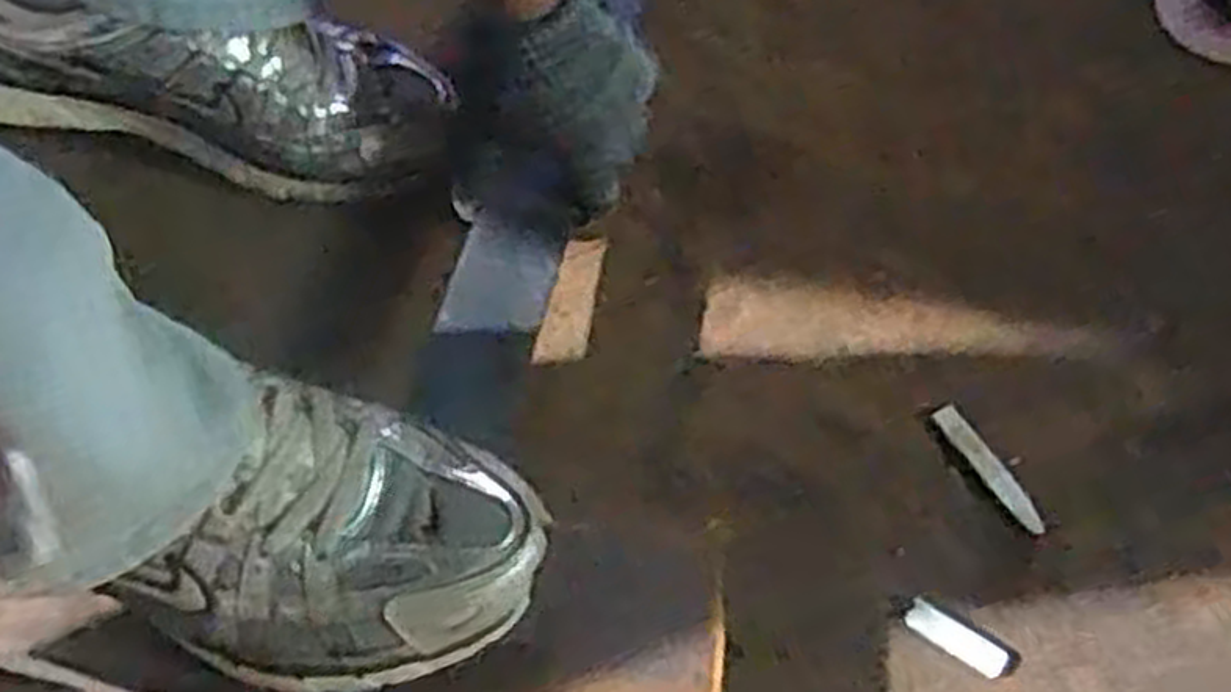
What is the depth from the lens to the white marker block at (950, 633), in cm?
55.3
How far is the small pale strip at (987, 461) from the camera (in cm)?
59.8
